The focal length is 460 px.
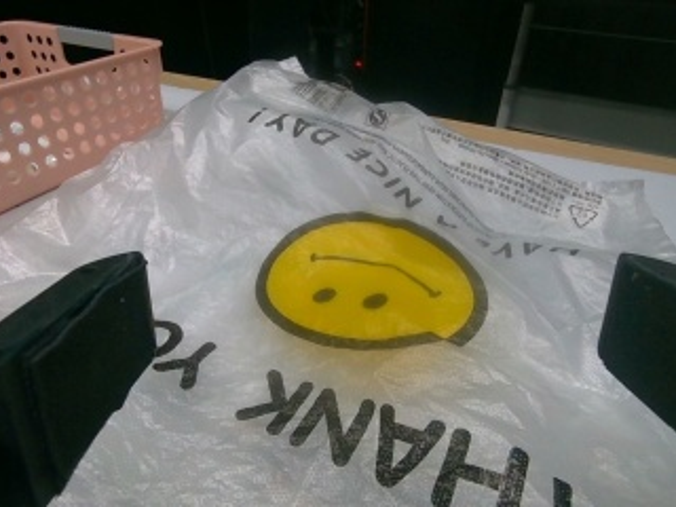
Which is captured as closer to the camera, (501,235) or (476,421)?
(476,421)

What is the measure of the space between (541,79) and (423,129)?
5.113 feet

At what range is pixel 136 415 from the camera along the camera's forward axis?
0.628ft

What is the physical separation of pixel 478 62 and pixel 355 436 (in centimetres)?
176.5

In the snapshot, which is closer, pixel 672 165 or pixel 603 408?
pixel 603 408

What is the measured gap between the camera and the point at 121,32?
1.418 metres

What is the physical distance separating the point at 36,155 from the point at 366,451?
0.315m

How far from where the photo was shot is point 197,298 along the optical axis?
24.3 centimetres

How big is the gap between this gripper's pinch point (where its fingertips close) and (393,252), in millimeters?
130

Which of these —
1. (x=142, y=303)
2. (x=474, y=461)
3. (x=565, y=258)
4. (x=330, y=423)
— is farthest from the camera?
(x=565, y=258)

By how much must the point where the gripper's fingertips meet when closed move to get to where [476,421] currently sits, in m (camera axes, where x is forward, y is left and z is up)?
(0.051, -0.041, -0.053)

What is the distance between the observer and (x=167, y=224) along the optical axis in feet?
0.932

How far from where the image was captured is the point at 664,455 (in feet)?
0.530

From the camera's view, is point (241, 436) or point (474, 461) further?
point (241, 436)

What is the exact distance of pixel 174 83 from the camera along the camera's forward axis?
63.1cm

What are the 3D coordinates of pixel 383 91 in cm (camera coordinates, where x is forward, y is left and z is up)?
(201.6, -20.0, 71.0)

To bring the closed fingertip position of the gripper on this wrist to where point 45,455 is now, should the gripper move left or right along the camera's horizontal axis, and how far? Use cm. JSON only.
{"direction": "left", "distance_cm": 4.8}

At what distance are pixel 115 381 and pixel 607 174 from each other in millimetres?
404

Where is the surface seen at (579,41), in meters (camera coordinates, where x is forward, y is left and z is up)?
(1.491, -0.791, 0.694)

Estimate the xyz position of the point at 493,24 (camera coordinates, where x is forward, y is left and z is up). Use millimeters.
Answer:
(1585, -539, 796)

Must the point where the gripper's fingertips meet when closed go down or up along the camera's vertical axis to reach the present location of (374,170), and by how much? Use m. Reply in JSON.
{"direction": "up", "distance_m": 0.054}

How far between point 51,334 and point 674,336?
0.310ft

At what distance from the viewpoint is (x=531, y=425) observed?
165mm

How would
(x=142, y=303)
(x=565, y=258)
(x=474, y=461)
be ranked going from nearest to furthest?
(x=142, y=303), (x=474, y=461), (x=565, y=258)

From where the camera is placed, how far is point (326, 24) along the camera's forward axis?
1.992m

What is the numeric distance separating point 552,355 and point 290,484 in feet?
0.395

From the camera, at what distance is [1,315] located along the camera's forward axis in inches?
9.39
